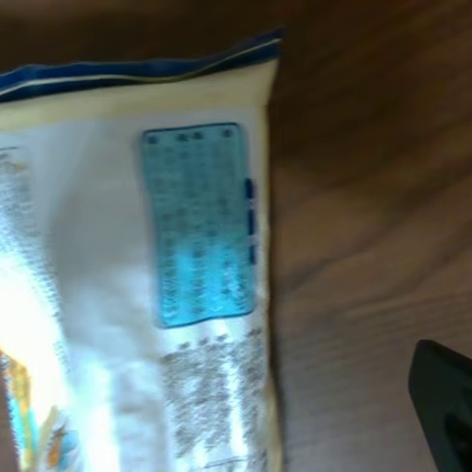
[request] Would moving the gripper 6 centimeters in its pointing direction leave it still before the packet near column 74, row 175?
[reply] No.
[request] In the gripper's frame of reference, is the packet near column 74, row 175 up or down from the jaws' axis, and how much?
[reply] 3.8 centimeters up.
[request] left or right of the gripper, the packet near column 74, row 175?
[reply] left
